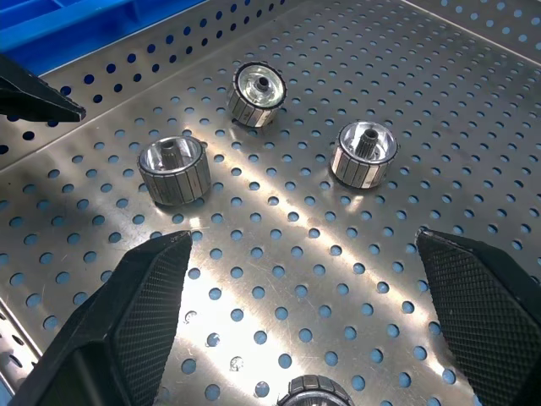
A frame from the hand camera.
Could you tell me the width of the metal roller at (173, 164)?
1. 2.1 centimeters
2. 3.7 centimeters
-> 2.
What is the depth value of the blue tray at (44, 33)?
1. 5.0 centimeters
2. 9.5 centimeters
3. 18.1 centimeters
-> 3.
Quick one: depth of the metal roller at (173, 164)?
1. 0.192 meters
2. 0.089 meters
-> 1.
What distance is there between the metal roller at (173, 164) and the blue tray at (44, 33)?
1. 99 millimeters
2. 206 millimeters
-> 1.
